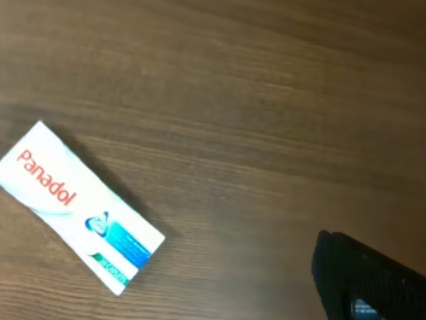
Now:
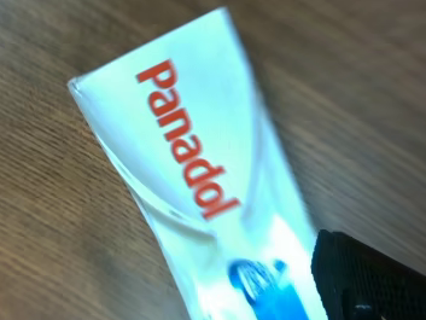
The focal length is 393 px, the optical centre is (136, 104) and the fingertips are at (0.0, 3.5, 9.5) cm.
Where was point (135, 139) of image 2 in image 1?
[23, 184]
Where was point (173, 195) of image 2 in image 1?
[47, 201]
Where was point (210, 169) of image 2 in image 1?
[59, 185]
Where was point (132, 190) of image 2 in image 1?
[30, 208]
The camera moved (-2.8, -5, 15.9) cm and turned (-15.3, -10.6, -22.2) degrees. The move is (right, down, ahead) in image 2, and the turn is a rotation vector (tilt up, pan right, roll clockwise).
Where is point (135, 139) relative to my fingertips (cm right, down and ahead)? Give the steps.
In image 1: (23, 184)
Lens distortion: small
Corrected for the turn = (23, 184) rotated by (15.3, 10.6, 22.2) degrees = (97, 46)
Shift in y = 46 - 139 = -93 px
Pixels from centre = 46 - 104 = -58 px
Depth = (focal length · move down - pixels from centre · move ahead) / shift = (393 · (-5) - (-58) · 15.9) / (-93) = (-1965 - (-922.2)) / (-93) = -1042.8 / (-93) = 11.2 cm
Right of the camera = (x - centre x) · depth / focal length = (135 - 136) · 11.2 / 393 = 0.0 cm
Down from the camera = (y - centre y) · depth / focal length = (139 - 104) · 11.2 / 393 = 1.0 cm
From the fingertips = (right, down, depth) - fingertips = (0.0, 1.0, 11.2) - (0.0, 3.5, 9.5) = (0.0, -2.5, 1.7) cm
Is that point where the fingertips would close? no
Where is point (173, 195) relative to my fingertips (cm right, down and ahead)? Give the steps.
In image 1: (47, 201)
Lens distortion: small
Corrected for the turn = (47, 201) rotated by (15.3, 10.6, 22.2) degrees = (112, 70)
Shift in y = 70 - 195 = -125 px
Pixels from centre = 70 - 104 = -34 px
Depth = (focal length · move down - pixels from centre · move ahead) / shift = (393 · (-5) - (-34) · 15.9) / (-125) = (-1965 - (-540.6)) / (-125) = -1424.4 / (-125) = 11.4 cm
Right of the camera = (x - centre x) · depth / focal length = (173 - 136) · 11.4 / 393 = 1.1 cm
Down from the camera = (y - centre y) · depth / focal length = (195 - 104) · 11.4 / 393 = 2.6 cm
From the fingertips = (right, down, depth) - fingertips = (1.1, 2.6, 11.4) - (0.0, 3.5, 9.5) = (1.1, -0.9, 1.9) cm
Is that point where the fingertips would close? no
